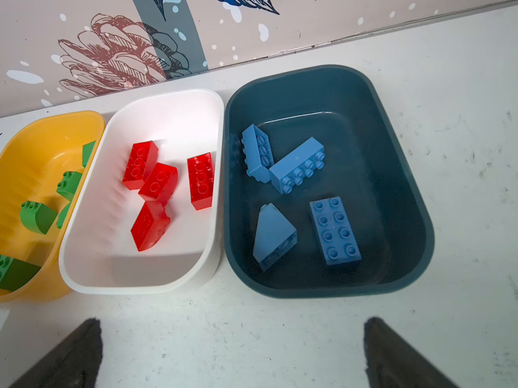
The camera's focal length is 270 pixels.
Which side of the fingers is the light blue studded plastic brick seen at (340, 248) on, and how far over? Report lengths in cm. Digits only. Count right as positive.
10.3
Which side of the fingers is the white rounded plastic tub seen at (177, 119) on, and how far over? Report lengths in cm. Digits only. Positive means right.
-7.6
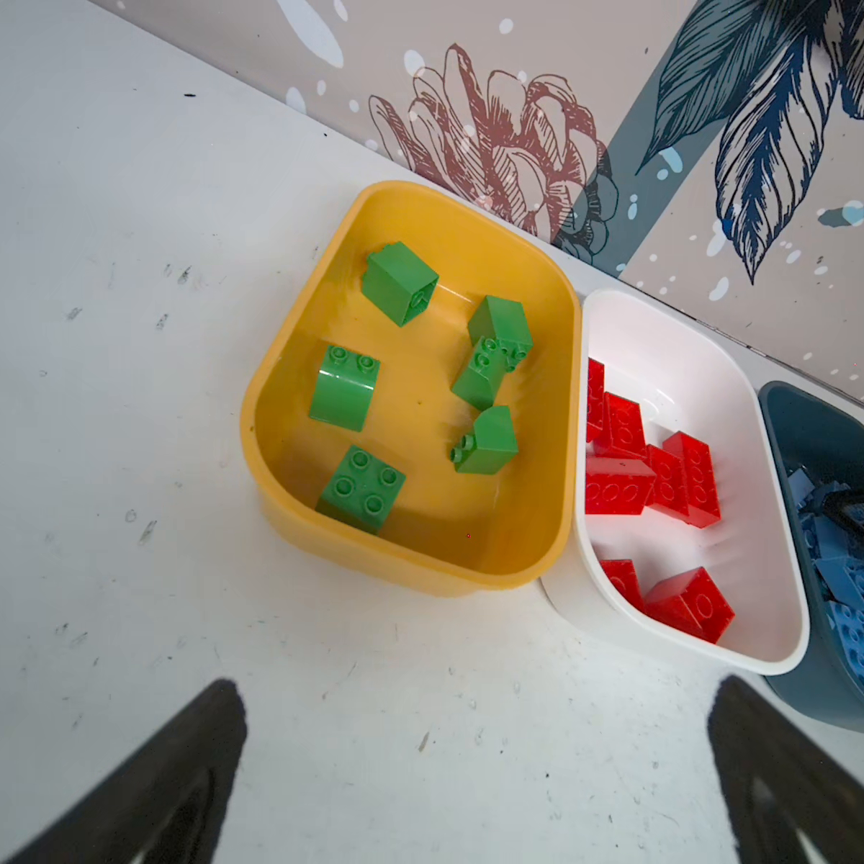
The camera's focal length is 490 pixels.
Which side of the fingers is the blue lego seen at (848, 622) on, and how far over? Report lengths in cm. Digits only. Positive means right.
28.7
Which side of the fingers is the yellow tub seen at (474, 532) on, and how far over? Report lengths in cm. Digits only. Positive means right.
0.3
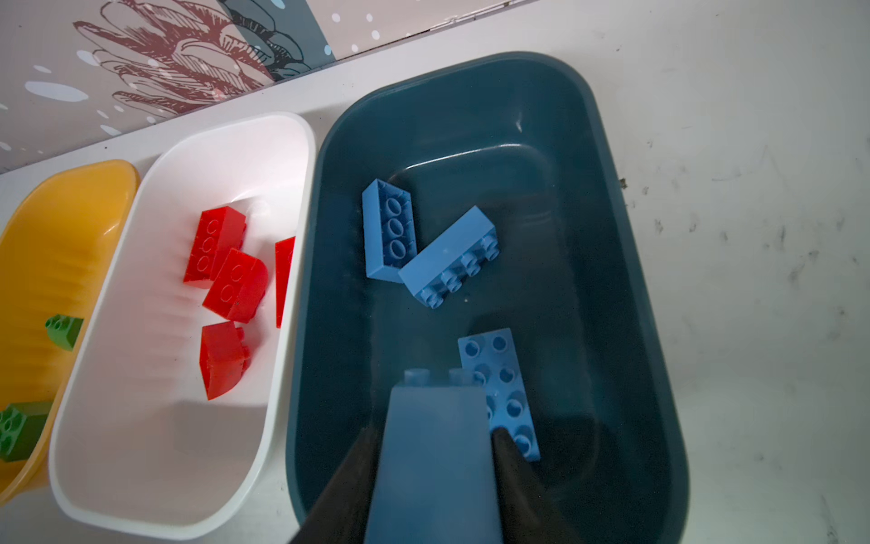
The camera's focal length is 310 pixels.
Which side of the fingers is the light blue sloped plastic brick seen at (388, 216) on, and how far over? Report lengths in cm. Digits only. Count right as positive.
-3.0
Which side of the fingers is the blue lego seen at (451, 257) on, and how far over? Report lengths in cm. Digits only. Count right as positive.
1.3
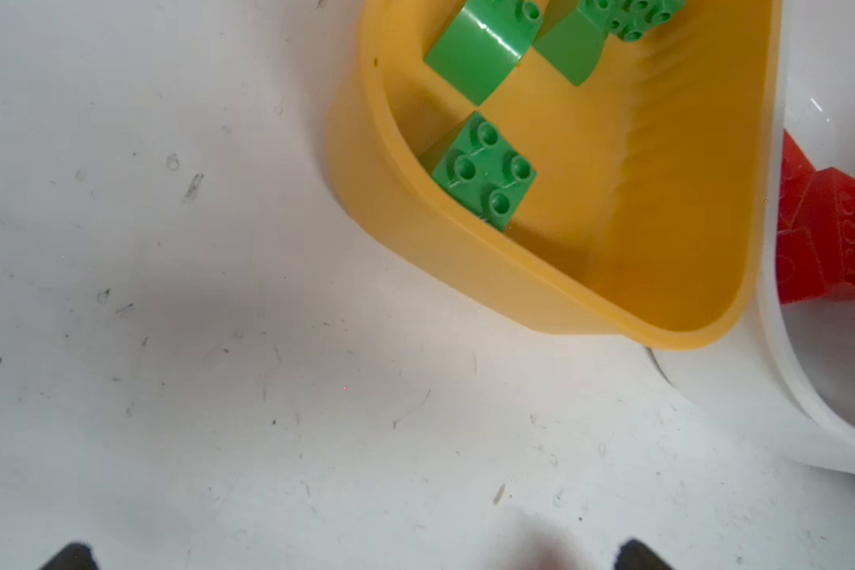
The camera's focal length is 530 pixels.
Which side of the fingers is the yellow container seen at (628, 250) on, and how far over? Report lengths in cm. Digits only. Positive means right.
12.5
Which side of the fingers is the small green lego seen at (471, 162) on, and how far over? Report lengths in cm. Digits only. Count right as positive.
4.2
